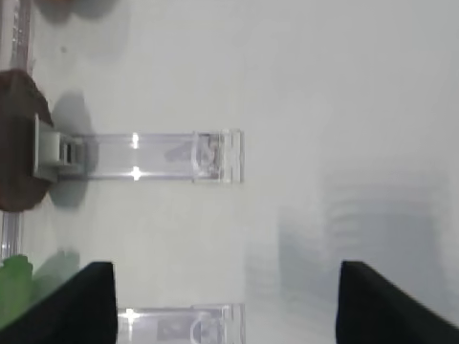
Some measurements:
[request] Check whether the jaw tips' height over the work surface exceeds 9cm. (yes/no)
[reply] yes
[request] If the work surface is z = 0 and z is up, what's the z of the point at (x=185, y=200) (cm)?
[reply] around 0.0cm
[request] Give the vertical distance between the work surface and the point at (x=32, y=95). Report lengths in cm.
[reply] around 4.6cm
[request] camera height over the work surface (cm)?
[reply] around 34.0cm
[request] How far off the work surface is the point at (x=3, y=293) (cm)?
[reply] around 6.7cm
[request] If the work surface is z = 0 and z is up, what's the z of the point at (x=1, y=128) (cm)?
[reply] around 8.0cm
